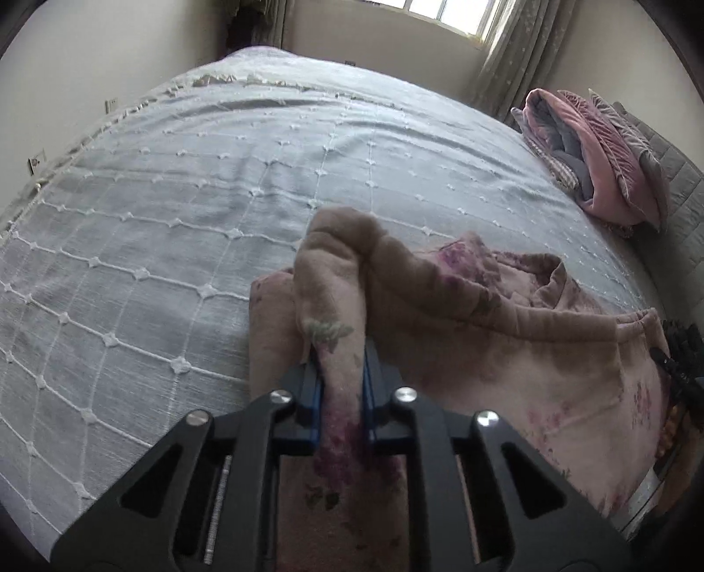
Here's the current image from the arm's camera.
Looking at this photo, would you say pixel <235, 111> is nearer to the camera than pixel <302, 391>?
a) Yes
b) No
b
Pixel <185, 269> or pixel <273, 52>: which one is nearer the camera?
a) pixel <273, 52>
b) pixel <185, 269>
b
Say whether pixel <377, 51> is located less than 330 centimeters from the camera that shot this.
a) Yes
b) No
a
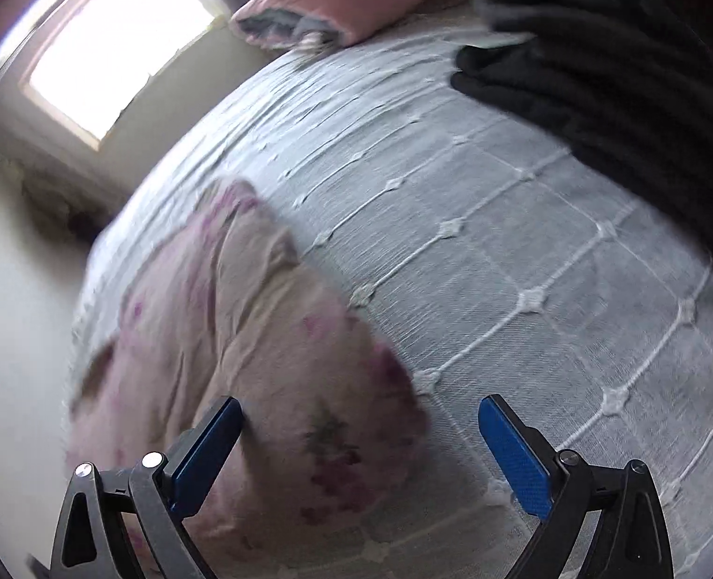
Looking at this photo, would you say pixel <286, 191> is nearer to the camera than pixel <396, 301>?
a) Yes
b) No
b
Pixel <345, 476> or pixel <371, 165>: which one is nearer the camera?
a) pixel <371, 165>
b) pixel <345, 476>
b
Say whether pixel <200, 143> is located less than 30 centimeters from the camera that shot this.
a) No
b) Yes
a
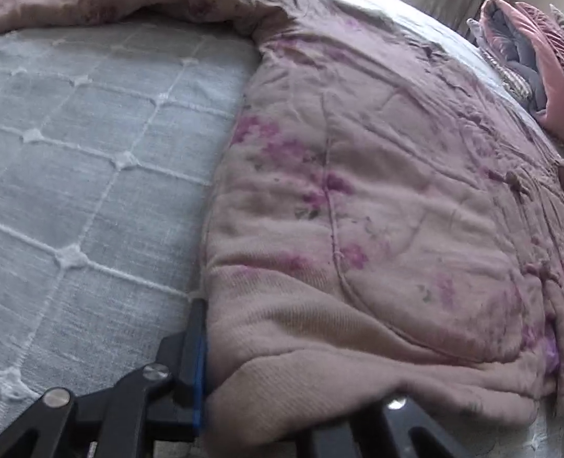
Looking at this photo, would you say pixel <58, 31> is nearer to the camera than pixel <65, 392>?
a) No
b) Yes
a
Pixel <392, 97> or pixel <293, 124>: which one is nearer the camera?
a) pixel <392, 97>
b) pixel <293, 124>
b
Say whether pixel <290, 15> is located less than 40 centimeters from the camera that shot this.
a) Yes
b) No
a
